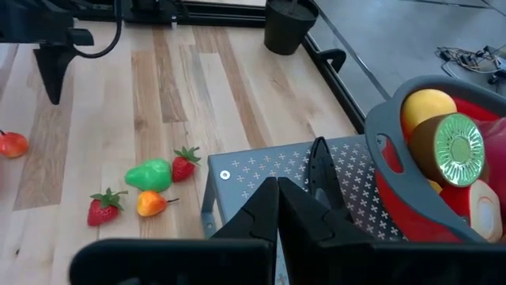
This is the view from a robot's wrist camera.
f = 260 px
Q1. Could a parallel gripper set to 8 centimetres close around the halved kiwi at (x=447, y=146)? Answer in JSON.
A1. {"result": true}

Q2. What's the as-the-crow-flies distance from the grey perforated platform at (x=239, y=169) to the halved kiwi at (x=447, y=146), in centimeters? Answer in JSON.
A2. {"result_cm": 16}

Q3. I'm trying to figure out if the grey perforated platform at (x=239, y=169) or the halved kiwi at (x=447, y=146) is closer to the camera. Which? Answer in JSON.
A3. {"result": "halved kiwi"}

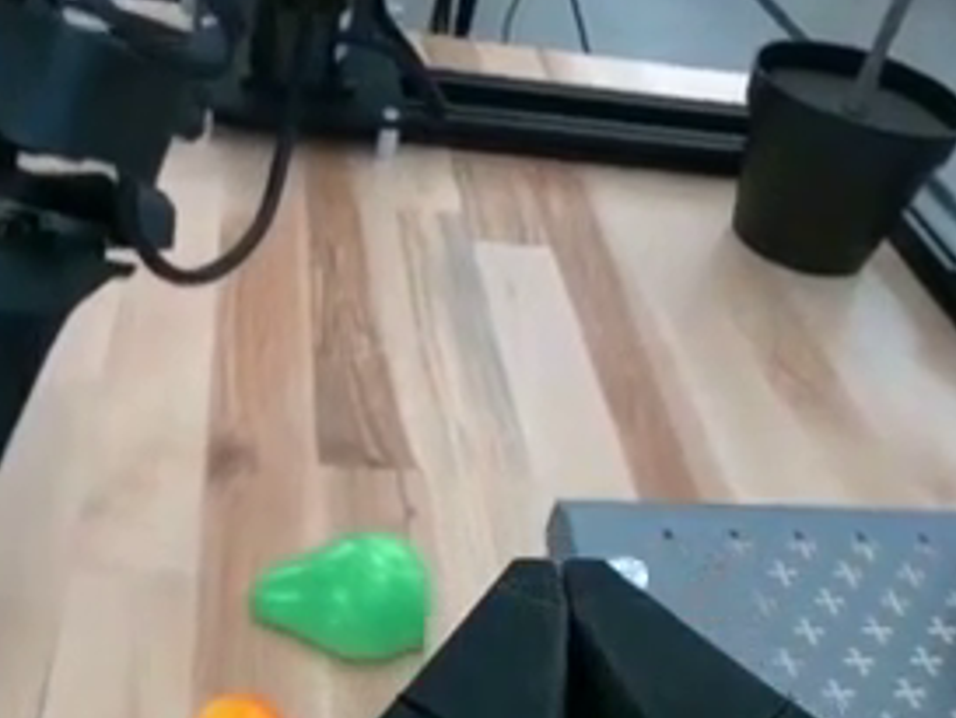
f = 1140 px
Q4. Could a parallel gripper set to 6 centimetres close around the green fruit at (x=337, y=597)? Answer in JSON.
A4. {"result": true}

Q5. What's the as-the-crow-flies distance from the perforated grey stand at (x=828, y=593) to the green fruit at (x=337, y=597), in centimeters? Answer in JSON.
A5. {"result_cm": 18}

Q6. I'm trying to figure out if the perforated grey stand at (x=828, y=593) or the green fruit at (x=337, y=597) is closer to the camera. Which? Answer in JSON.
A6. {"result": "perforated grey stand"}

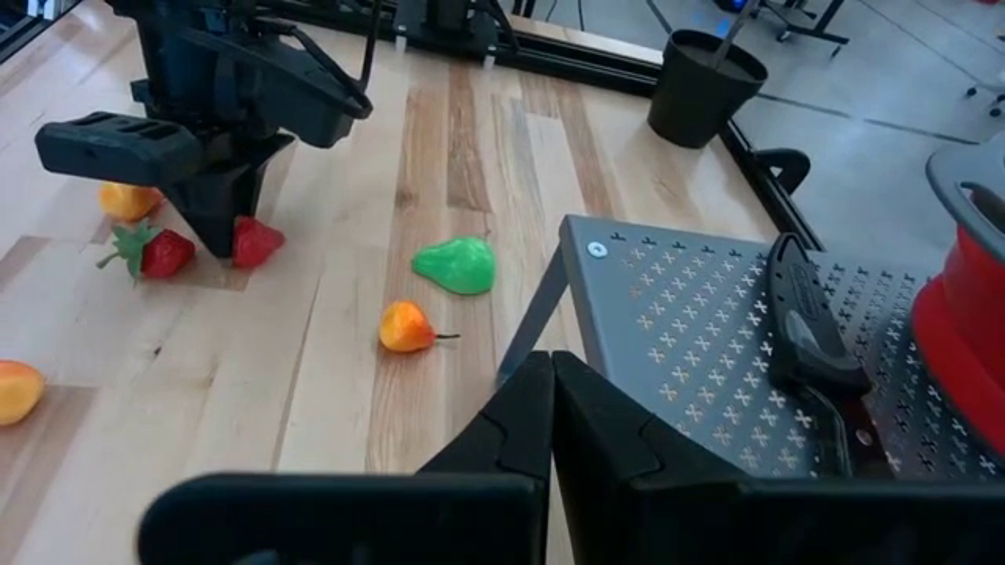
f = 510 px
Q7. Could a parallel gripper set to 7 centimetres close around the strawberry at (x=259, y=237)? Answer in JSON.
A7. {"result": true}

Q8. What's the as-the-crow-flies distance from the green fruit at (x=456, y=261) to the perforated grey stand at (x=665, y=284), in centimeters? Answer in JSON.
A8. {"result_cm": 18}

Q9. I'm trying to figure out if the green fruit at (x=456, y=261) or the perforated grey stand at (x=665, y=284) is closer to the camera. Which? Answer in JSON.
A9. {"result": "perforated grey stand"}

